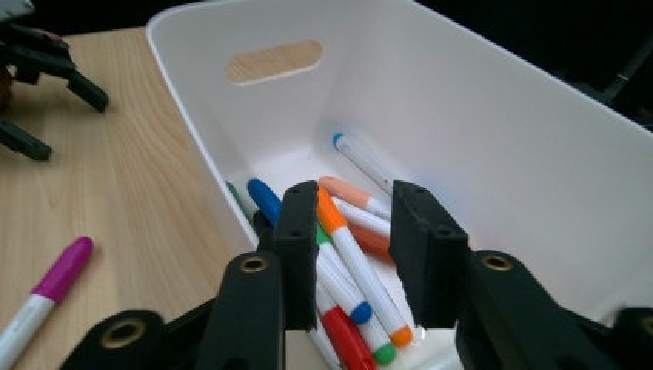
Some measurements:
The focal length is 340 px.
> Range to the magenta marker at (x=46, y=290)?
21.4 centimetres
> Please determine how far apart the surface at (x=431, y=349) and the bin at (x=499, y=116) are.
15.8 centimetres
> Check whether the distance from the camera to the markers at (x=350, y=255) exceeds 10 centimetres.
yes
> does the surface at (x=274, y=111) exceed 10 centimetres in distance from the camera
yes
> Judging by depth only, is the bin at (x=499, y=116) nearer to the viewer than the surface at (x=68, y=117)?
yes
